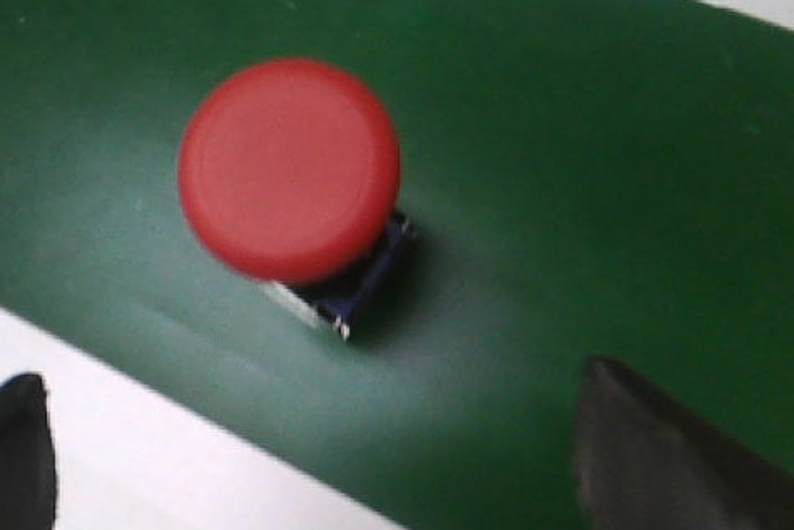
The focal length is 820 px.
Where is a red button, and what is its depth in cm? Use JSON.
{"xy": [290, 149], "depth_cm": 12.2}
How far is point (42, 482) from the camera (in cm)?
10.7
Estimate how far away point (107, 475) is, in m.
0.271
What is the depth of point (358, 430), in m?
0.195
